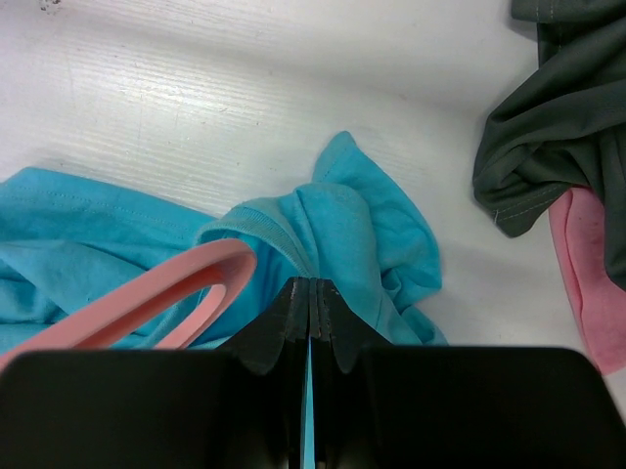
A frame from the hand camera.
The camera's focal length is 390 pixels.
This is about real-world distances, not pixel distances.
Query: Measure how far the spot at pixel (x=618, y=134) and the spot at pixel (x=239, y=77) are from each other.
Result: 7.8 inches.
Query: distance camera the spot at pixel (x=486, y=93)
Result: 8.7 inches.
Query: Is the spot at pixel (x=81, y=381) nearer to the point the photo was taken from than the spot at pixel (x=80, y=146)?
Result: Yes.
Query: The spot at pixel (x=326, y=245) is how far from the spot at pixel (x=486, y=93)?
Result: 5.1 inches.
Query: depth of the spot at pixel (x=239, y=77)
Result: 8.4 inches.
